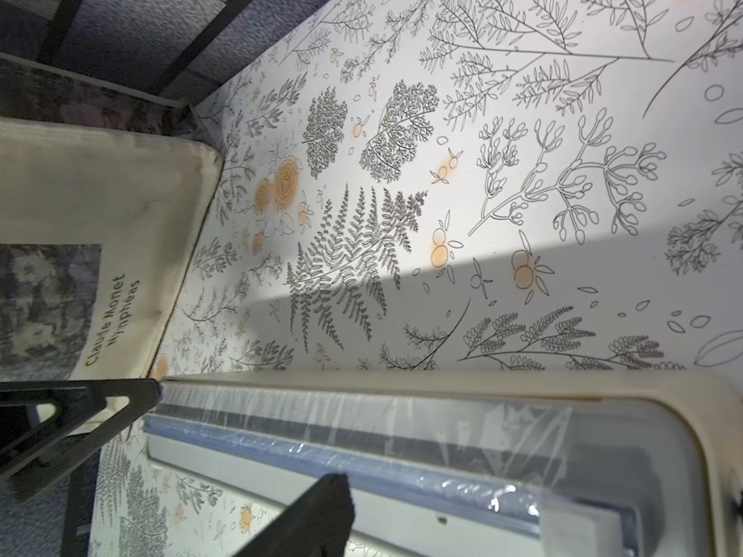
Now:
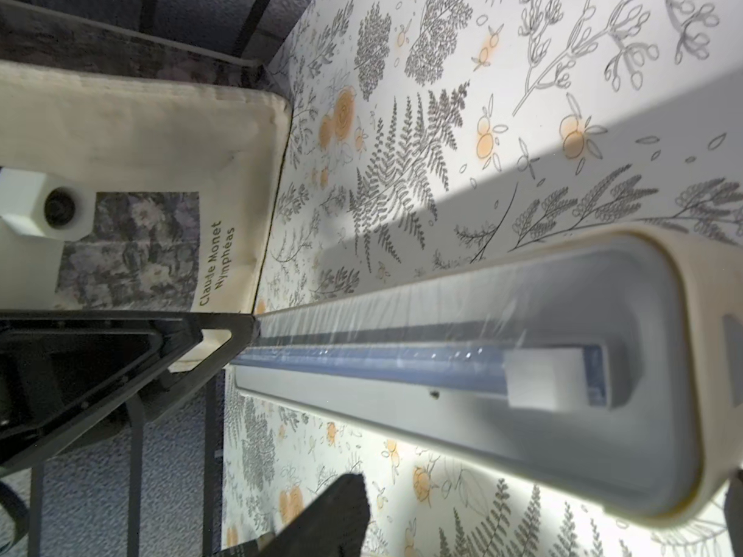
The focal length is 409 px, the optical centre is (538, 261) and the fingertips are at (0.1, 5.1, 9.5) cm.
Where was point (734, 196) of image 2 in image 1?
[655, 353]
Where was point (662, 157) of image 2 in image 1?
[599, 308]
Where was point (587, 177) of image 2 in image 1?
[534, 308]
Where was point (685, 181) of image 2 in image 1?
[617, 331]
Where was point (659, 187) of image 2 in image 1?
[596, 332]
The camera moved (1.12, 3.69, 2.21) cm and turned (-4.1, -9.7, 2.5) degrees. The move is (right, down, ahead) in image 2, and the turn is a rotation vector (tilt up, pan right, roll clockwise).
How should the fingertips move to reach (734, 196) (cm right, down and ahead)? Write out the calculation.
Match in image 1: (655, 353)
Lens distortion: small, but non-square pixels can throw off triangulation
Depth by eye ≈ 12.2 cm
Right of the camera = (x − centre x) × depth ÷ focal length = (734 − 538) × 12.2 ÷ 409 = 5.8 cm
Down from the camera = (y − centre y) × depth ÷ focal length = (196 − 261) × 12.2 ÷ 409 = -1.9 cm
From the fingertips = (right, down, depth) − fingertips = (5.8, -1.9, 12.2) − (0.1, 5.1, 9.5) = (5.7, -7.0, 2.7) cm
Between the fingers? no
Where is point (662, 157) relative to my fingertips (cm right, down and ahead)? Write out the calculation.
Match in image 1: (599, 308)
Lens distortion: small, but non-square pixels can throw off triangulation
Depth by eye ≈ 13.8 cm
Right of the camera ≈ 4.2 cm
Down from the camera ≈ -3.3 cm
From the fingertips = (right, down, depth) − fingertips = (4.2, -3.3, 13.8) − (0.1, 5.1, 9.5) = (4.1, -8.4, 4.3) cm
Between the fingers? no
